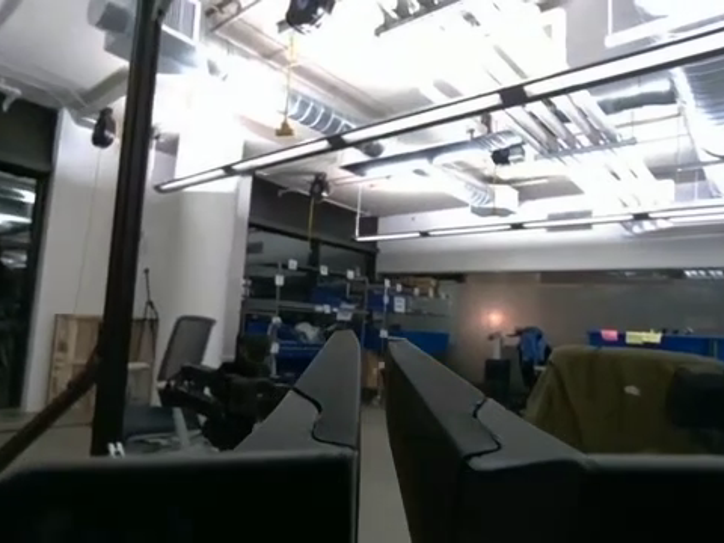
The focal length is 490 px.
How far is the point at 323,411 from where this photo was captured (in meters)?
0.070

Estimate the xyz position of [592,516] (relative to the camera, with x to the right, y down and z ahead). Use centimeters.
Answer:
(2.0, 2.1, 4.2)

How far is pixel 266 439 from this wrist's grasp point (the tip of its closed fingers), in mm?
51

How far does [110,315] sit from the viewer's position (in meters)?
0.753

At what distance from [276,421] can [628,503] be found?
42mm

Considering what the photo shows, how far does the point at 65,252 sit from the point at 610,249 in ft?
16.206

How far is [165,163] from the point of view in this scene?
4428 millimetres

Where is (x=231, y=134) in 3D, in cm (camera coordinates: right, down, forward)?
(-102.0, -106.3, 376.5)

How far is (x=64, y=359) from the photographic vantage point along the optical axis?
407.4cm

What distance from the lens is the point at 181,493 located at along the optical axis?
35 mm

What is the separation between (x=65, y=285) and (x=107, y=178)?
103.2cm

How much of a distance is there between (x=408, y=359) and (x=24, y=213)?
4.940 metres

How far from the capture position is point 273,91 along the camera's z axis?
3.328m

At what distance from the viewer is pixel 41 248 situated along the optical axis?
4.032 meters

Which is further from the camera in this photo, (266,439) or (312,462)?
(266,439)

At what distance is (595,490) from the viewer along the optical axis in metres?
0.042

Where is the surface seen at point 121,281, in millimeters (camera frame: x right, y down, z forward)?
(-385, 16, 761)

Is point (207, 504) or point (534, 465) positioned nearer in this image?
point (207, 504)

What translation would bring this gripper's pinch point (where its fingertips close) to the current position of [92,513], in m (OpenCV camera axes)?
(-0.025, -0.002, -0.075)

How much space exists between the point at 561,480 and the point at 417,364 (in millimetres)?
45

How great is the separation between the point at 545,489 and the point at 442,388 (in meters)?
0.033

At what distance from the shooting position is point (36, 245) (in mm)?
4040

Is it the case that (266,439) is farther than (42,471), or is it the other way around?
(266,439)
